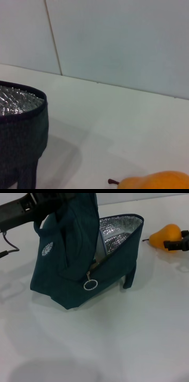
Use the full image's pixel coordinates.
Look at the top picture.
[request] From this vantage point, how far off is pixel (115, 150)? Tell me briefly.
[reply] Maybe 26 centimetres.
[request] From this vantage point, how far off is pixel (122, 89)? Tell me briefly.
[reply] Maybe 35 centimetres.
[request] From this vantage point, how far off is pixel (70, 11)? Tell me briefly.
[reply] Maybe 33 centimetres.
[request] From this vantage point, how far off is pixel (186, 98)? Tell me briefly.
[reply] Maybe 33 centimetres.
[request] From this vantage point, how far off is pixel (137, 48)? Tell me briefly.
[reply] Maybe 32 centimetres.
